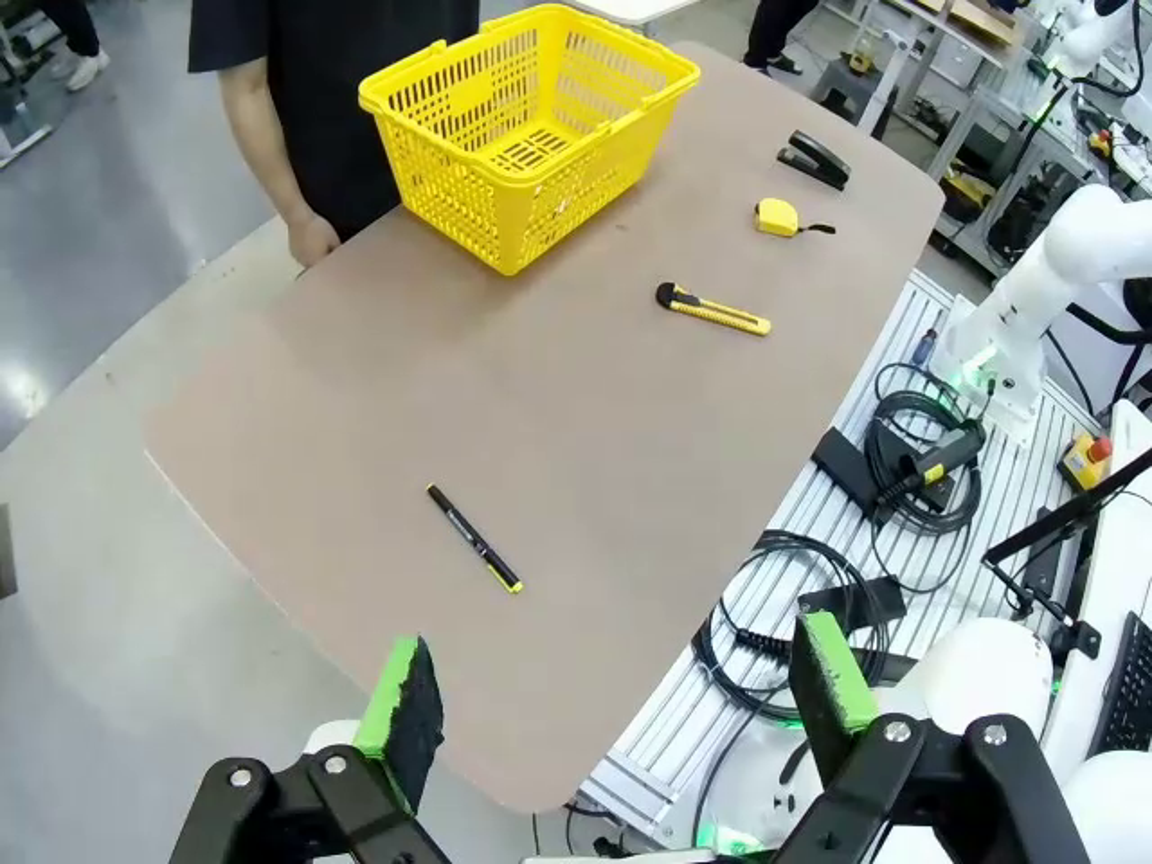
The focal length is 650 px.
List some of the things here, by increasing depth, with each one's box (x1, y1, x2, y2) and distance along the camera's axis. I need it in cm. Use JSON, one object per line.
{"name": "yellow utility knife", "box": [655, 283, 770, 337], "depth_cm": 76.4}
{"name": "yellow tape measure", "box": [754, 198, 835, 238], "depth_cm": 84.3}
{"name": "yellow plastic basket", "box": [360, 5, 700, 275], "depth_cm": 86.0}
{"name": "black stapler", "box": [778, 130, 850, 191], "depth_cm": 92.7}

